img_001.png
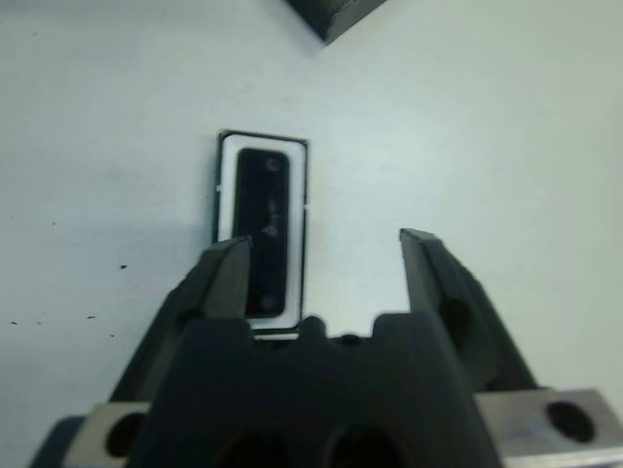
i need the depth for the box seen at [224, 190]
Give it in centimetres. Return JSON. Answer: {"estimate_cm": 15.2}
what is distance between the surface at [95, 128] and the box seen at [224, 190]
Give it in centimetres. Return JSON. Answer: {"estimate_cm": 8.1}
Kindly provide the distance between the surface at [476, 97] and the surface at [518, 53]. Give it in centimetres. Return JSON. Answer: {"estimate_cm": 6.6}
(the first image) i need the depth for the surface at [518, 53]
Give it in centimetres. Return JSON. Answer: {"estimate_cm": 23.6}
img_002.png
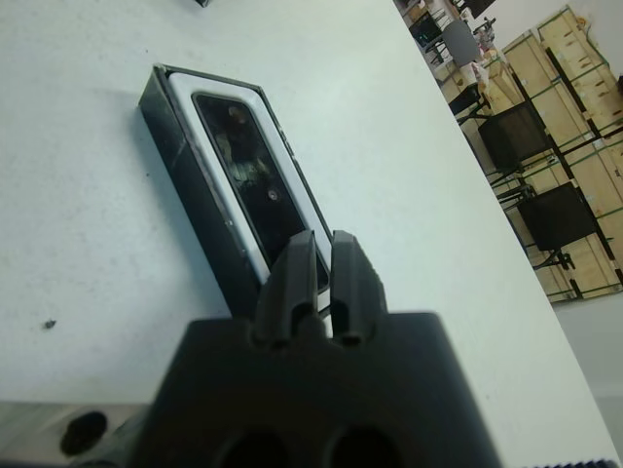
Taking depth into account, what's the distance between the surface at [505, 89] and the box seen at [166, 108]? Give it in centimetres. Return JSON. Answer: {"estimate_cm": 338.3}
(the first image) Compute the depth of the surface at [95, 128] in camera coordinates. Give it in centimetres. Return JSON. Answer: {"estimate_cm": 15.6}
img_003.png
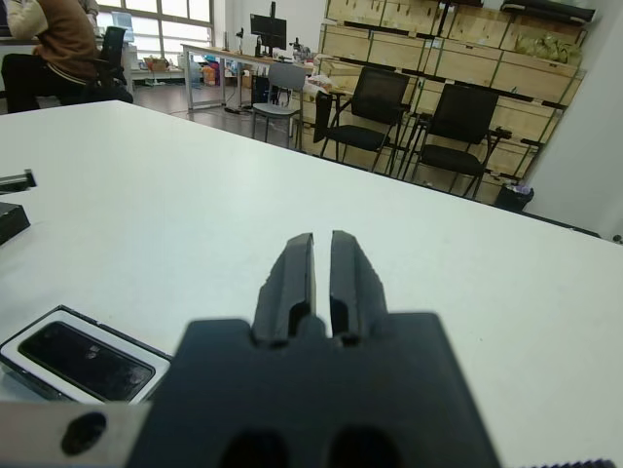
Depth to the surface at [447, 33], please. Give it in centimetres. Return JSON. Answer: {"estimate_cm": 248.8}
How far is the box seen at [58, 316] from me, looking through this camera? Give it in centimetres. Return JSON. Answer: {"estimate_cm": 20.2}
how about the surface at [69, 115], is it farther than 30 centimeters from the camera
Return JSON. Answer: {"estimate": true}
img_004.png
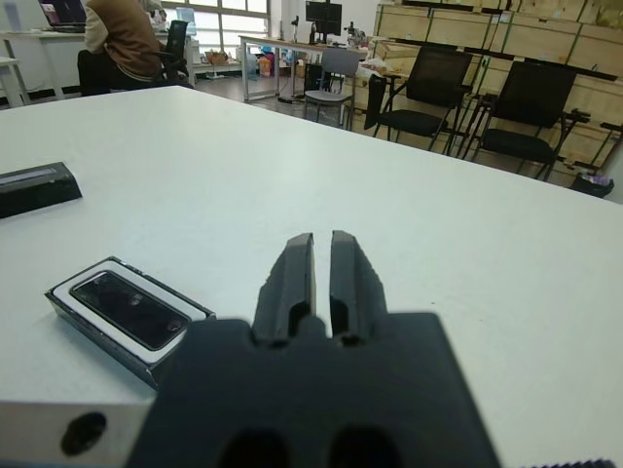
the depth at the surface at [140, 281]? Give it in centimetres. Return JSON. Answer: {"estimate_cm": 20.9}
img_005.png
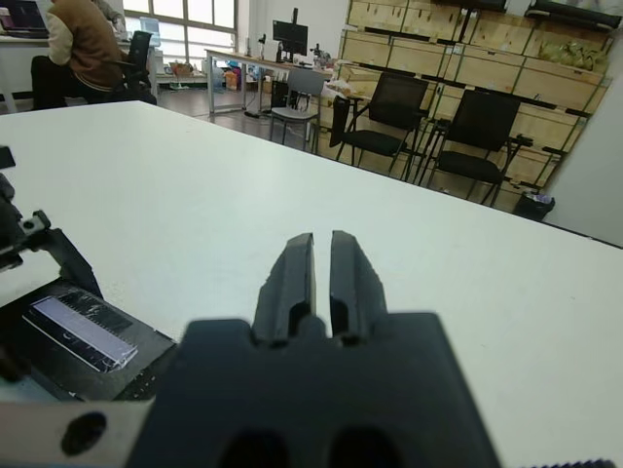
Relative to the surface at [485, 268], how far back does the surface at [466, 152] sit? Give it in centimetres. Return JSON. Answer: {"estimate_cm": 203.0}
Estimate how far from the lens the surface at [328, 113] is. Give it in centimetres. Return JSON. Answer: {"estimate_cm": 277.7}
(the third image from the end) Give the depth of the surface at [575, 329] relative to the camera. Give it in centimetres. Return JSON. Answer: {"estimate_cm": 31.5}
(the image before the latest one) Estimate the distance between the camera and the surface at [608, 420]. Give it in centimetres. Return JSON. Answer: {"estimate_cm": 17.8}
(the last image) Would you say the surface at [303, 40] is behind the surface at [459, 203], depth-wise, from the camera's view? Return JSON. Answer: {"estimate": true}
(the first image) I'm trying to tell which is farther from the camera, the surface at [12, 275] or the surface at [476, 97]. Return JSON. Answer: {"estimate": "surface at [476, 97]"}
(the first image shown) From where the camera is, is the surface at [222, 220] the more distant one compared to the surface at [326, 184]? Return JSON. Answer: {"estimate": false}
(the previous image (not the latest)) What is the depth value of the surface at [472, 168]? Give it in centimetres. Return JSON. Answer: {"estimate_cm": 53.1}
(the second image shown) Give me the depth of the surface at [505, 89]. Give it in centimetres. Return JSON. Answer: {"estimate_cm": 262.4}
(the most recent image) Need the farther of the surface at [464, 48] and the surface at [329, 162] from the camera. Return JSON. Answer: {"estimate": "surface at [464, 48]"}
